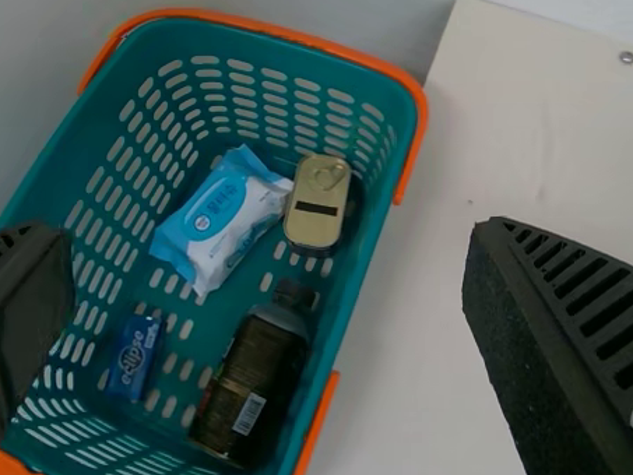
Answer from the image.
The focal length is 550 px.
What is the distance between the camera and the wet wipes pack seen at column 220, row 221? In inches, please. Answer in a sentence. The wet wipes pack seen at column 220, row 221 appears at a camera distance of 21.2 in.
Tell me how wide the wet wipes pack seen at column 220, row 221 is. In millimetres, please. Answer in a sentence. From the image, the width of the wet wipes pack seen at column 220, row 221 is estimated at 78 mm.
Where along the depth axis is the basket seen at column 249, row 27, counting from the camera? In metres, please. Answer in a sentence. Relative to the camera, the basket seen at column 249, row 27 sits at a depth of 0.479 m.
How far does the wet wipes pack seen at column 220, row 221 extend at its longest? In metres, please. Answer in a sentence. From one end to the other, the wet wipes pack seen at column 220, row 221 is roughly 0.141 m.
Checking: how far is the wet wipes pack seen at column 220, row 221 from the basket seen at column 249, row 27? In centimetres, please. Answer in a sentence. Between the wet wipes pack seen at column 220, row 221 and the basket seen at column 249, row 27, the distance is 18.8 cm.
